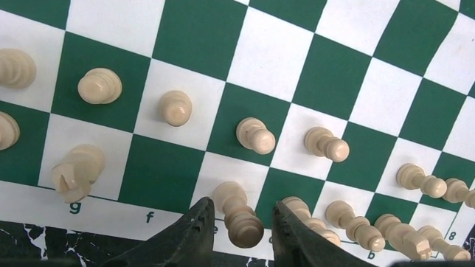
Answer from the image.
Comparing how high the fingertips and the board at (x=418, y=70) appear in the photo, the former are lower.
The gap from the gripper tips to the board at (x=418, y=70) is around 0.131 metres.
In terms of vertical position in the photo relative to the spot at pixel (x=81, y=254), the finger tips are further up.
